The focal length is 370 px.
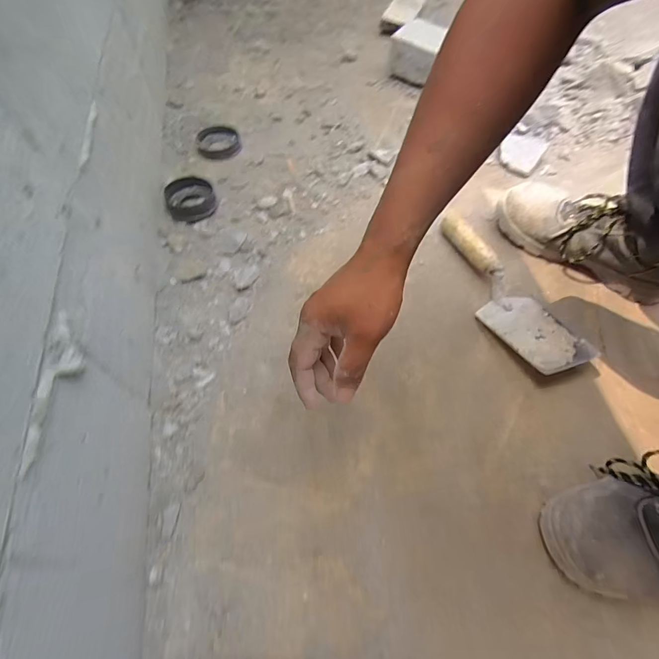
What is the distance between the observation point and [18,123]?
0.291 meters

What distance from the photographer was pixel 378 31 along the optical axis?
994 mm

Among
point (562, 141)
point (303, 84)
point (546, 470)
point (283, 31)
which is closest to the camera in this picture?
point (546, 470)

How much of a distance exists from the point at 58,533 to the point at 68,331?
15.0 cm

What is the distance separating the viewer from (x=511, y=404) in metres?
0.475

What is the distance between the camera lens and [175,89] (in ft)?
2.800

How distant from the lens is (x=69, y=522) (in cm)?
27.8

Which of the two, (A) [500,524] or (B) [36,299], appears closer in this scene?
(B) [36,299]

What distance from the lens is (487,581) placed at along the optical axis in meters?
0.392

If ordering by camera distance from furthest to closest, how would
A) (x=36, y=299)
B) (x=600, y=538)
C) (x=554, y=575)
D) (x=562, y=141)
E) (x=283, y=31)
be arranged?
1. (x=283, y=31)
2. (x=562, y=141)
3. (x=554, y=575)
4. (x=600, y=538)
5. (x=36, y=299)

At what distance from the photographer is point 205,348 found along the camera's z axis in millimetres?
509

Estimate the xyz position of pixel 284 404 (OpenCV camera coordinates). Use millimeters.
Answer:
(-56, 93, 463)

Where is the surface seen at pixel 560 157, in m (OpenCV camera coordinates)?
(0.457, -0.339, 0.738)

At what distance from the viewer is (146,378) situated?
45.9cm

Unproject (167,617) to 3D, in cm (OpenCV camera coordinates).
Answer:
(-15.7, 27.9, 36.2)

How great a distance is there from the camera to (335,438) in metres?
0.445

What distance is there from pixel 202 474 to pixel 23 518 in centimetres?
20.3

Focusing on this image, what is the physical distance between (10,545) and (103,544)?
10.5 centimetres

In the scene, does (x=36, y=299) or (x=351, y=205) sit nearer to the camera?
(x=36, y=299)

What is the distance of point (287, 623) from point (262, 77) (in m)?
1.042

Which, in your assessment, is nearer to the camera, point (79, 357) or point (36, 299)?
point (36, 299)

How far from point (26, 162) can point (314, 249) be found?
37.9cm

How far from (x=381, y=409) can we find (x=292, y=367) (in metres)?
0.196
